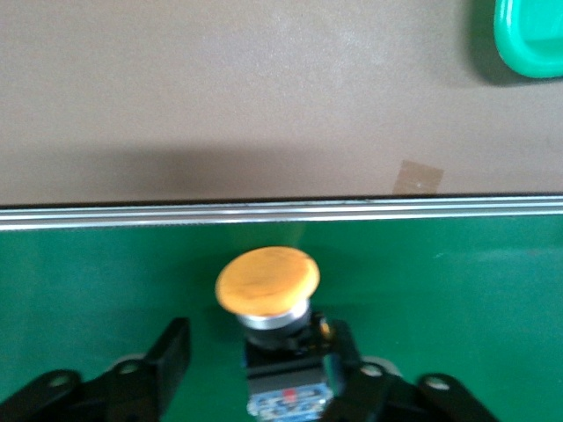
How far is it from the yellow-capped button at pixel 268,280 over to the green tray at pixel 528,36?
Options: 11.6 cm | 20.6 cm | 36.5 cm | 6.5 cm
20.6 cm
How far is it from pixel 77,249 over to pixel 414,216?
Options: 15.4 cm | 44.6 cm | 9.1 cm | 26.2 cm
15.4 cm
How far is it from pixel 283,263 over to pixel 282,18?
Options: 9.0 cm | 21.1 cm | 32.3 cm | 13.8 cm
13.8 cm
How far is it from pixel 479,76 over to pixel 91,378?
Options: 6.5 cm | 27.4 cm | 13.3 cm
27.4 cm
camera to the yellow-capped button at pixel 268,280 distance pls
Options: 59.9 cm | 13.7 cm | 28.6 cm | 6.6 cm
13.7 cm
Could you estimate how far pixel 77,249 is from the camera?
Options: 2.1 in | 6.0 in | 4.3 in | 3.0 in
6.0 in
